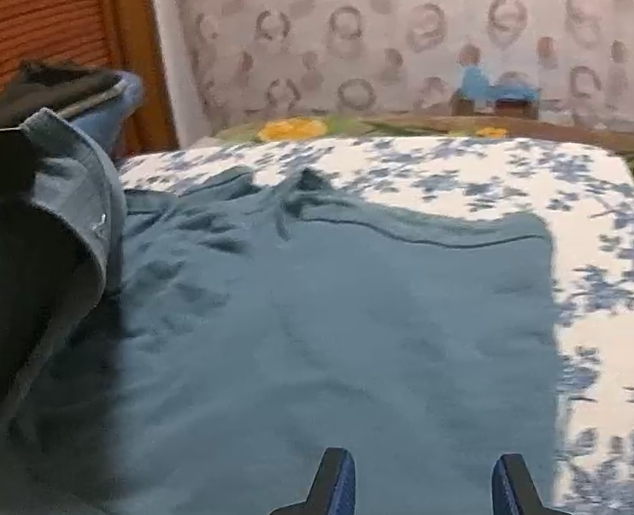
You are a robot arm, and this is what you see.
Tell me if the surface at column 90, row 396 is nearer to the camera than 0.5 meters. Yes
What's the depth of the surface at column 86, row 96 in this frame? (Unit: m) 0.485
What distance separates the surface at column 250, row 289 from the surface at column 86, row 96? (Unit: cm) 33.8
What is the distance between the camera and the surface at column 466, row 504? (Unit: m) 0.149
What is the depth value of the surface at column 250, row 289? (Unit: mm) 286
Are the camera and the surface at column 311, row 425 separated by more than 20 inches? No
